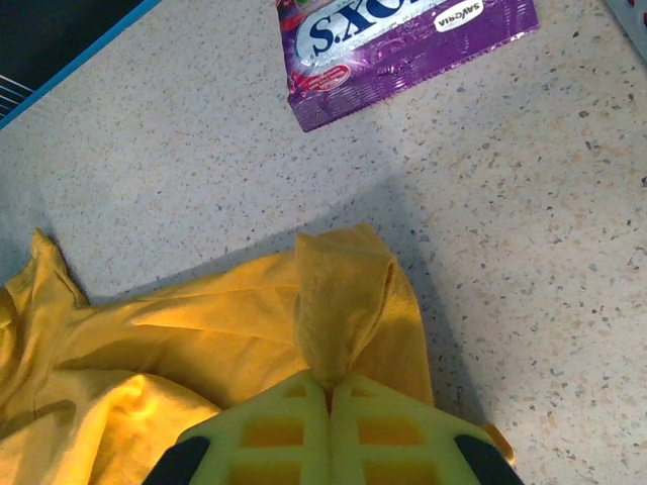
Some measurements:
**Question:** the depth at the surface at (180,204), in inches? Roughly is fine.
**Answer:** approximately 12 inches

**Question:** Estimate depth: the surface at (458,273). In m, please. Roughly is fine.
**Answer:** approximately 0.19 meters

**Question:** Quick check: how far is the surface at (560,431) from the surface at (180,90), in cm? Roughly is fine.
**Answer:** approximately 34 centimeters

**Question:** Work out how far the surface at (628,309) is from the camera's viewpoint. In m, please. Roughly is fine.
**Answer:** approximately 0.16 meters

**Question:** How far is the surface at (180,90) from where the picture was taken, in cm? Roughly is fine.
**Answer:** approximately 32 centimeters

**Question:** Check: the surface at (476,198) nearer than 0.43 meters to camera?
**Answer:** yes

